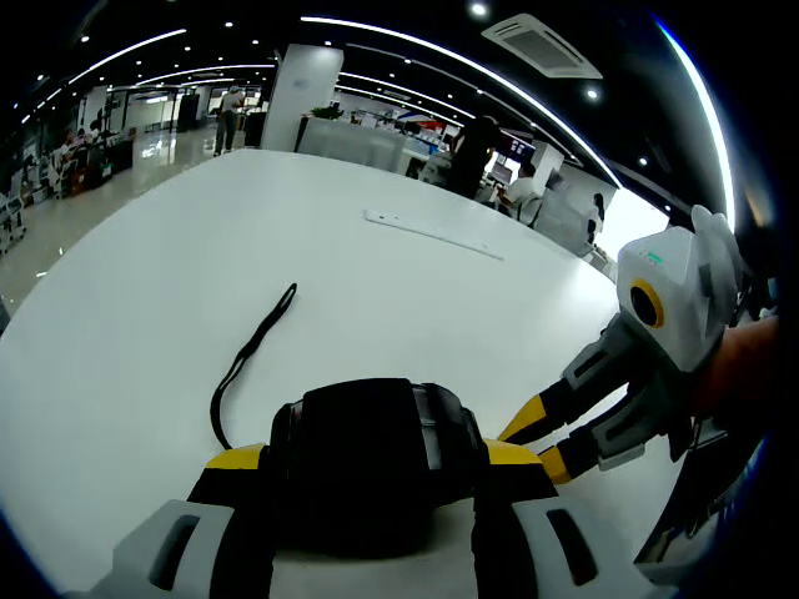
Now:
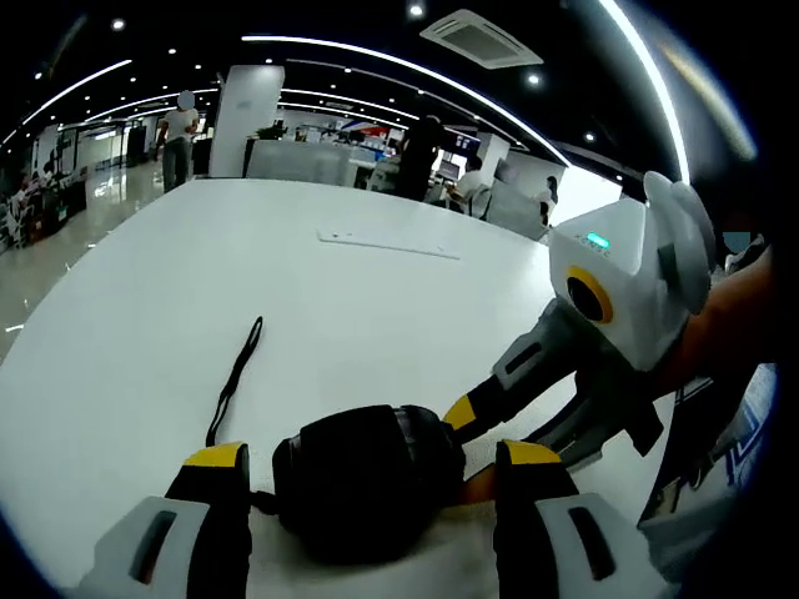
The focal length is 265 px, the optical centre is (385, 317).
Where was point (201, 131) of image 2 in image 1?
[255, 105]
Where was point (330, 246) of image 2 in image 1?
[376, 228]
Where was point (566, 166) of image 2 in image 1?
[617, 187]
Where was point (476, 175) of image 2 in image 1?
[528, 182]
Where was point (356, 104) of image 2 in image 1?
[414, 95]
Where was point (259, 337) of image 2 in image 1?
[290, 303]
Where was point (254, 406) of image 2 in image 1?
[271, 372]
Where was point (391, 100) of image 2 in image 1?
[449, 96]
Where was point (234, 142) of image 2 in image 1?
[287, 119]
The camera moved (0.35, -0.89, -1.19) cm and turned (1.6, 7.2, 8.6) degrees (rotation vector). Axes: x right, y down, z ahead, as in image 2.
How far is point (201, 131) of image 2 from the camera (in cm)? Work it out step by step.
Match in image 1: (255, 105)
Lens distortion: too large to triangulate
Estimated depth ≈ 344.4 cm
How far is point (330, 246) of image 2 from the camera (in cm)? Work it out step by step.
Match in image 1: (376, 228)
Lens distortion: small
Without the rotation = (376, 228) rotated by (-1.6, -7.2, -8.6) degrees = (330, 240)
Parallax in y = 240 - 246 = -6 px, too small to triangulate
Estimated depth ≈ 41.3 cm
